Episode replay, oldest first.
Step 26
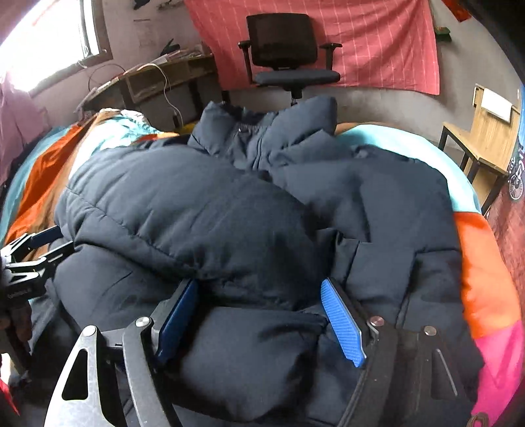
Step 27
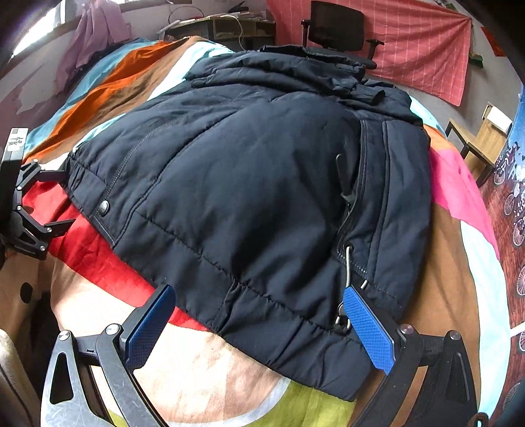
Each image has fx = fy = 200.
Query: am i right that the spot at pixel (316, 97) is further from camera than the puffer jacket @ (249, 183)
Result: Yep
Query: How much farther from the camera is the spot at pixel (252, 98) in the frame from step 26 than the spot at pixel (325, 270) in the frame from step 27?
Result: 1382 mm
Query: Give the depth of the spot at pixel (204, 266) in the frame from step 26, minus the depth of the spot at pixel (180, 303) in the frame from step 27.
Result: -20 mm
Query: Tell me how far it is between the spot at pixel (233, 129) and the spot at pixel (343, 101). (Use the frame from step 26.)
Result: 1549 mm
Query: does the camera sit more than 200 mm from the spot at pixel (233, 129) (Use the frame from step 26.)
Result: Yep
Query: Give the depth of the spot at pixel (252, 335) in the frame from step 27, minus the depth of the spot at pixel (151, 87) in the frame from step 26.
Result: -589 mm
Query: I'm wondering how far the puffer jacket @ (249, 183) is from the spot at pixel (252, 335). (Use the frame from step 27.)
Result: 101 mm
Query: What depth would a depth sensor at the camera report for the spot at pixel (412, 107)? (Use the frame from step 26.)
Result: 1099 mm
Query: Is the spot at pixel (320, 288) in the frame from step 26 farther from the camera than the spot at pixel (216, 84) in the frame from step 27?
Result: Nope
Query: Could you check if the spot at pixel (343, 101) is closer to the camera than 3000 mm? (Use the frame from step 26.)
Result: Yep
